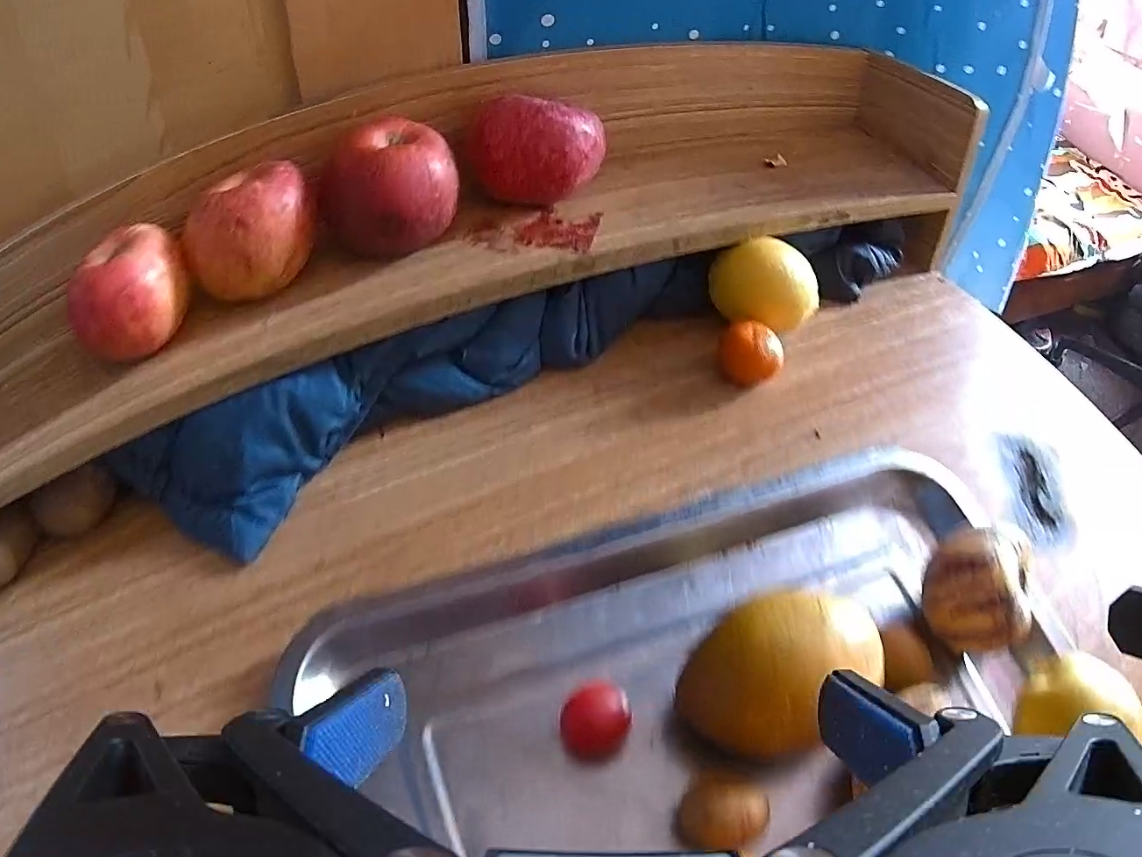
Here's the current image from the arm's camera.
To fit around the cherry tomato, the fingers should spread 2.4 cm.
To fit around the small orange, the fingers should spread 3.3 cm.
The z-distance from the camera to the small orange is 31.3 cm.
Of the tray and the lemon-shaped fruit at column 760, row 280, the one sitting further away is the lemon-shaped fruit.
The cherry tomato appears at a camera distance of 20.9 cm.
